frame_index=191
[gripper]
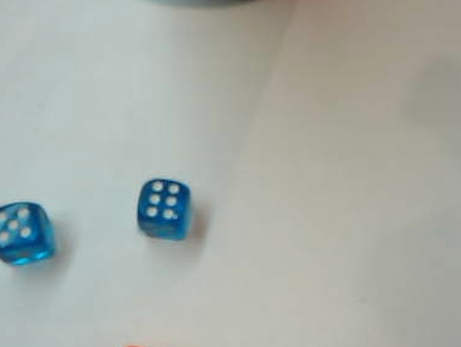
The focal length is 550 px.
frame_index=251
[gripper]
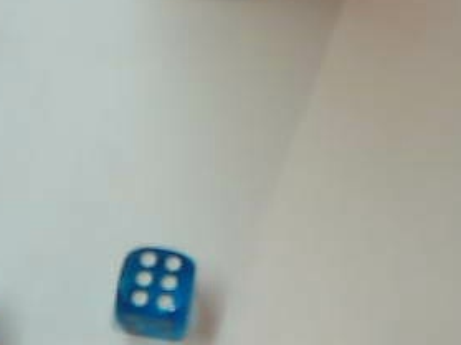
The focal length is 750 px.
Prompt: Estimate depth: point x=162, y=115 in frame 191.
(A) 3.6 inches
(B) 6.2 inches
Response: (B)

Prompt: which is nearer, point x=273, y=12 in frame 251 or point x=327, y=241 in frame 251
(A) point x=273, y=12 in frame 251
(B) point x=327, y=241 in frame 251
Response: (B)

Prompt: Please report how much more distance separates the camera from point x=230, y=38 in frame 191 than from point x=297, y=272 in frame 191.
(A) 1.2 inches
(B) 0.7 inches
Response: (A)

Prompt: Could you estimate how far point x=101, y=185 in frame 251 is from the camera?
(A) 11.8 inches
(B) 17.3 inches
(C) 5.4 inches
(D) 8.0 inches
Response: (C)

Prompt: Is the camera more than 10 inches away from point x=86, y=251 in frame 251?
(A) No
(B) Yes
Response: (A)

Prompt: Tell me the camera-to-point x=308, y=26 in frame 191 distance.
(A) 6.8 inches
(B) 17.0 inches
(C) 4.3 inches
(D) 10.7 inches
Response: (A)

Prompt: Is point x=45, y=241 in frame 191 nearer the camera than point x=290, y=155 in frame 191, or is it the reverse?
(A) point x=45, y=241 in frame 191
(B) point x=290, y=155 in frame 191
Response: (A)

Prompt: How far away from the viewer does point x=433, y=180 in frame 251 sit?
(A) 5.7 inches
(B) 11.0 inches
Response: (A)

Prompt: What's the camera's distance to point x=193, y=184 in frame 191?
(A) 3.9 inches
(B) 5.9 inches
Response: (B)

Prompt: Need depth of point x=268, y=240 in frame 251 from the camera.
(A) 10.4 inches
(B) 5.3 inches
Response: (B)

